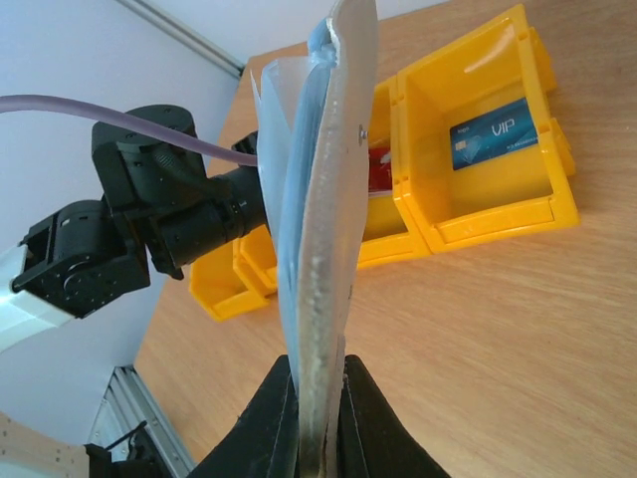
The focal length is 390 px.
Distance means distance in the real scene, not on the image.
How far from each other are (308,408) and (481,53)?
14.64 inches

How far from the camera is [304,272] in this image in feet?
0.239

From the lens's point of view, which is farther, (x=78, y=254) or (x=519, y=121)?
(x=519, y=121)

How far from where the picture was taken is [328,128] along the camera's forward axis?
0.081 meters

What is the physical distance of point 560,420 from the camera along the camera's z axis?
282 mm

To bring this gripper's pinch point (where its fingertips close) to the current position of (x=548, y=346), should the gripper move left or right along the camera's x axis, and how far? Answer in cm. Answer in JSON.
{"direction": "right", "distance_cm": 18.0}

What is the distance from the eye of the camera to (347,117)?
0.279 ft

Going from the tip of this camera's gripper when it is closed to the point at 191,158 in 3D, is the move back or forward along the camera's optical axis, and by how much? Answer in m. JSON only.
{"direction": "forward", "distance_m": 0.182}

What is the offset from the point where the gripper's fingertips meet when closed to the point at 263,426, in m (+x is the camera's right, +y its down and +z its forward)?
(-0.009, -0.005, -0.036)

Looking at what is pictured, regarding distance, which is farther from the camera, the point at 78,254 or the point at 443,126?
the point at 443,126

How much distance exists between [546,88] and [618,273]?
17.6cm

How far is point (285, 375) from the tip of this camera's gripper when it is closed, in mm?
20

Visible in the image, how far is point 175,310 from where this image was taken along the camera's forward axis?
750 mm

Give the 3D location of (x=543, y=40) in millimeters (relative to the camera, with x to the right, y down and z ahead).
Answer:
(220, -189, 374)

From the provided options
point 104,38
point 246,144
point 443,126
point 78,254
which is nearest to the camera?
point 78,254

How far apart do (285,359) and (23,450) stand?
53.0 cm

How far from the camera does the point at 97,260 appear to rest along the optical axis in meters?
0.285

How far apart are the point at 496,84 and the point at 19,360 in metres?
0.918

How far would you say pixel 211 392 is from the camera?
23.36 inches

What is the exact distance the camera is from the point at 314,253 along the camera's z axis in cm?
7.3

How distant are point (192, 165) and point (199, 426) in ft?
1.534

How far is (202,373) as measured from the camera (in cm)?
62.5

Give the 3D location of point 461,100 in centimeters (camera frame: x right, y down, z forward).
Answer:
(15.2, -14.2, 40.5)

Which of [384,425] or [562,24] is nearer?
[384,425]

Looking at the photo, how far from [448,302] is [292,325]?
323 mm

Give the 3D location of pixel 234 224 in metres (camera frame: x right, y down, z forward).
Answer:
(-0.069, -0.010, 0.332)

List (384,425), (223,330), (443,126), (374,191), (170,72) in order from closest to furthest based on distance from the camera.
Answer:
(384,425), (443,126), (374,191), (223,330), (170,72)
